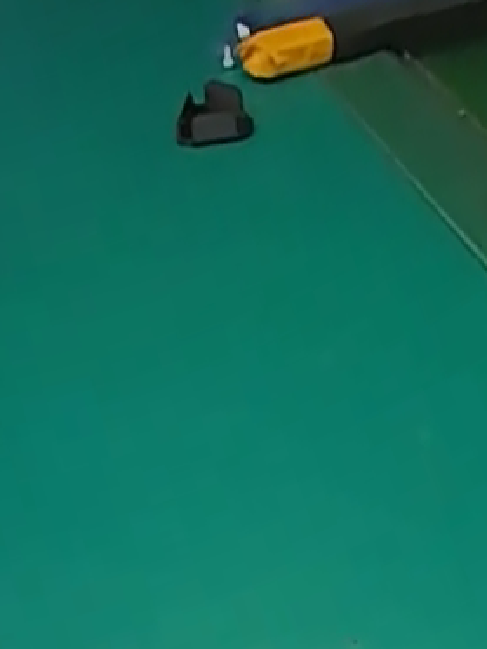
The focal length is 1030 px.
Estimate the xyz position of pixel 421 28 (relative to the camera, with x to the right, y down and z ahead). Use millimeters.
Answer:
(105, -172, 636)

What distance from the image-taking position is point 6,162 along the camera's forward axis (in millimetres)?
943

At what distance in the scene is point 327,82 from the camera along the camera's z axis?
0.596 meters

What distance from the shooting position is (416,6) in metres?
0.628

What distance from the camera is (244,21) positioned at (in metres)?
0.621

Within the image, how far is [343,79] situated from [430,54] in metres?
0.084

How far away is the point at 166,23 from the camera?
0.925 meters

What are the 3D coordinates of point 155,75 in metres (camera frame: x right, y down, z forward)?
(-0.076, -0.213, 0.931)

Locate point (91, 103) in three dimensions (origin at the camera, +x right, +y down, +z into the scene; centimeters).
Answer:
(-13.0, -18.6, 91.6)

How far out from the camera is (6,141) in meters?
0.916

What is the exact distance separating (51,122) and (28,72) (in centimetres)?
7.5

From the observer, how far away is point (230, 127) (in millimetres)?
552

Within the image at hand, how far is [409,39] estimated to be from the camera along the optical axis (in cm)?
63.2

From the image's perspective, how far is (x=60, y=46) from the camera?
84.9 cm
